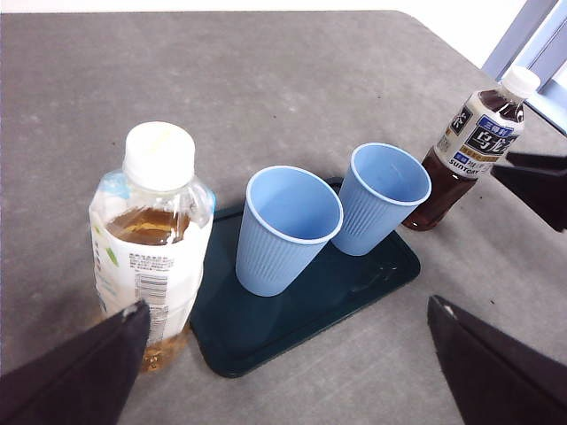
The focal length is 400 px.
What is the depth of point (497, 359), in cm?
8.6
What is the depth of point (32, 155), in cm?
41.4
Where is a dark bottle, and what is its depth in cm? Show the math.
Position in the image: (475, 142)
Opposite edges: (409, 229), (528, 70)
Span in the image = √((528 − 409)² + (229 − 70)²) = 199 px
Actual span ≈ 21.5 cm
Depth = focal length × actual span ÷ span in the image = 400 × 21.5 ÷ 199 = 43.2 cm
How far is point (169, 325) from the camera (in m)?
0.265
